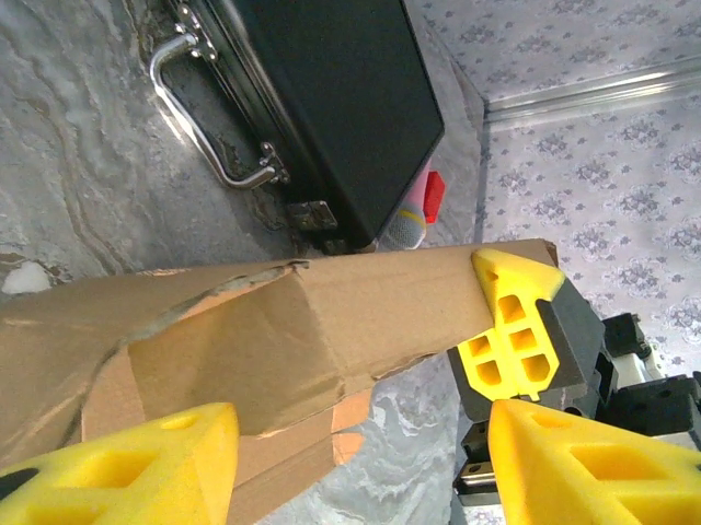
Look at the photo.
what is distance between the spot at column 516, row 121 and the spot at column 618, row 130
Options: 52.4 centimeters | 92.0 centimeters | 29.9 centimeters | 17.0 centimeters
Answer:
17.0 centimeters
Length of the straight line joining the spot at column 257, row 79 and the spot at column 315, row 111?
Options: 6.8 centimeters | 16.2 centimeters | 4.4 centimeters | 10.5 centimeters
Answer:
4.4 centimeters
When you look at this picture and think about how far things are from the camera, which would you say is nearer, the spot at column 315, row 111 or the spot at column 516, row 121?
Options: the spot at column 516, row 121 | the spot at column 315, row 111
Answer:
the spot at column 315, row 111
